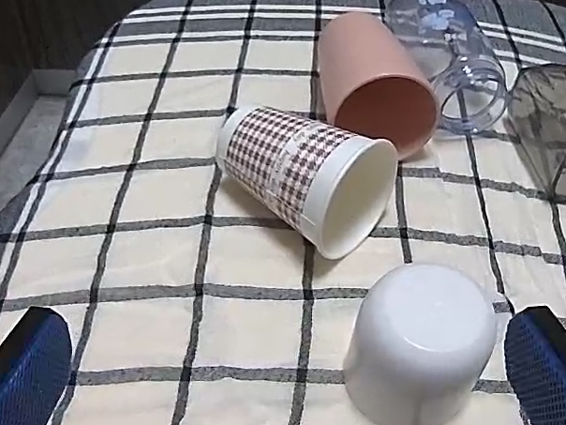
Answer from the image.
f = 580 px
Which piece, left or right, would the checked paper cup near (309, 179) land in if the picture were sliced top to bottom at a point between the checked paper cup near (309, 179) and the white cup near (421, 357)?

Left.

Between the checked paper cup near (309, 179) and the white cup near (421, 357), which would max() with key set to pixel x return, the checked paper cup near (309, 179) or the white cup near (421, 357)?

The white cup.

